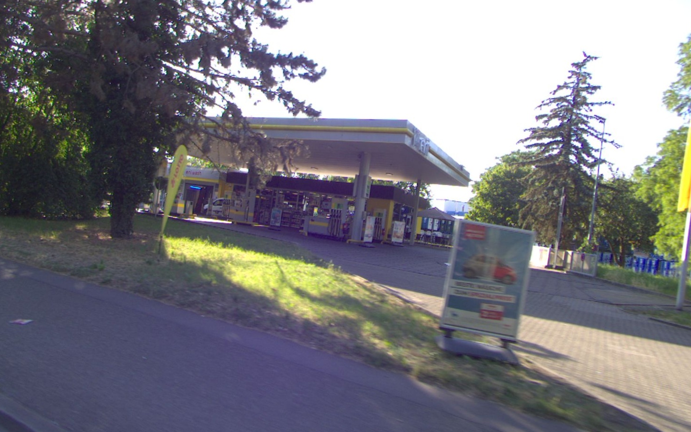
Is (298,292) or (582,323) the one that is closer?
(298,292)

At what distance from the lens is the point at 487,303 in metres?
5.59

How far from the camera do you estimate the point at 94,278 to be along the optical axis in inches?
282

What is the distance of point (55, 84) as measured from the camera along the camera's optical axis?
1485 centimetres

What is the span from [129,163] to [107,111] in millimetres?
1679

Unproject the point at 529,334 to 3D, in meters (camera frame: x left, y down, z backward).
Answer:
(-3.02, 1.89, -7.85)

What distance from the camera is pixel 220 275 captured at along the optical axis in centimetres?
886

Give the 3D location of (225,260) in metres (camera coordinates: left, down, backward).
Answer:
(2.89, 1.04, -11.02)

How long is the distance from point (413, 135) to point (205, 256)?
39.9 ft

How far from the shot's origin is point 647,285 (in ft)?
66.5

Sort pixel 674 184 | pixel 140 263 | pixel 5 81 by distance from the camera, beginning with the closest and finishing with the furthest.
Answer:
pixel 140 263 < pixel 5 81 < pixel 674 184

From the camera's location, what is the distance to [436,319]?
23.9 ft

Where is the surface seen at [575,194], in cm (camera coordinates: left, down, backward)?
(-1416, -125, -2976)

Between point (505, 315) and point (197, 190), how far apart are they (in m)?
43.1

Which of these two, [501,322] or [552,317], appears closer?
[501,322]

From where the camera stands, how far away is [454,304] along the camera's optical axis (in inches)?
220

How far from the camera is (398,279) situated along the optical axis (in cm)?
1277

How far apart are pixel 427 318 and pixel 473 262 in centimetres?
203

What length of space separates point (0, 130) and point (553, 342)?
60.7 ft

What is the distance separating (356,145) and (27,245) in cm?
1559

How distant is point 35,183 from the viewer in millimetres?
15038

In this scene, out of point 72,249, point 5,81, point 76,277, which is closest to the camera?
point 76,277
